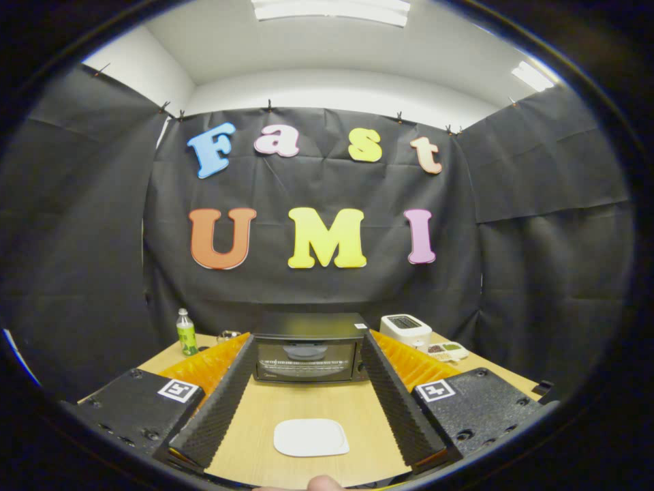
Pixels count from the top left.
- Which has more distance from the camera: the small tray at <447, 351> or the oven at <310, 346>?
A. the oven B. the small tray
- B
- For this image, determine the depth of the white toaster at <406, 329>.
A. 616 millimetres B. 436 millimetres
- A
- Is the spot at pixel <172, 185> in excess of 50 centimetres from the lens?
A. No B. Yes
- B
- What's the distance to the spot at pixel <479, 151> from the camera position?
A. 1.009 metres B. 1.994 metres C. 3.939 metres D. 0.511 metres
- A
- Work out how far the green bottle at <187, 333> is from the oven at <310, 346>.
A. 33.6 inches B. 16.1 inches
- B
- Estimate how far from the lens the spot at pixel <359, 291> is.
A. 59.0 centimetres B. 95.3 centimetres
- B
